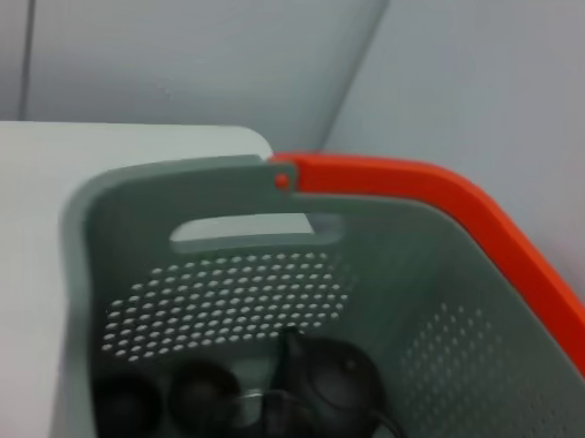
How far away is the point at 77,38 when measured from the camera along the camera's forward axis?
0.630 meters

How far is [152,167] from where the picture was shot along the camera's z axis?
0.354m

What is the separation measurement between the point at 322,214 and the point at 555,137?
194mm

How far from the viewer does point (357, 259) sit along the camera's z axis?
1.529 feet

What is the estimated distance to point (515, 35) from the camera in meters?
0.541

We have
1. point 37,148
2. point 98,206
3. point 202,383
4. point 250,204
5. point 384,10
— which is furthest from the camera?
point 384,10

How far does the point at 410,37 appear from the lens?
666 mm

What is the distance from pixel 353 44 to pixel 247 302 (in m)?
0.370

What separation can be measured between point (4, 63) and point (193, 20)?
0.564 feet

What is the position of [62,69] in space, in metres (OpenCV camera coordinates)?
(-0.212, -0.138, 0.650)

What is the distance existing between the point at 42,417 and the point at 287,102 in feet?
1.426

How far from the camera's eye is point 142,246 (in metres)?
0.375

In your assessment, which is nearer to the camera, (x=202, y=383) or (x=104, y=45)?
(x=202, y=383)

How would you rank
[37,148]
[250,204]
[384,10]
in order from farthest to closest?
[384,10], [37,148], [250,204]

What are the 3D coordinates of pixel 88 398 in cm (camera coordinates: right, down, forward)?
(-8.4, 7.3, 29.0)

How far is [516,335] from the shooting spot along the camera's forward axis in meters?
0.410

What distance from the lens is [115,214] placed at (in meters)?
0.341

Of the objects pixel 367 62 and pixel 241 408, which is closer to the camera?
pixel 241 408

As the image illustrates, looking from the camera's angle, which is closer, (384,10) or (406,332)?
(406,332)

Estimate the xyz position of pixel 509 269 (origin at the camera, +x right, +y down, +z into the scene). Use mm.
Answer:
(128, 30, 413)

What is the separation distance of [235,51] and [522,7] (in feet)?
0.915

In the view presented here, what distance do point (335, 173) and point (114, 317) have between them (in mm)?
154

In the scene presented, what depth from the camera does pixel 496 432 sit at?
0.429 meters
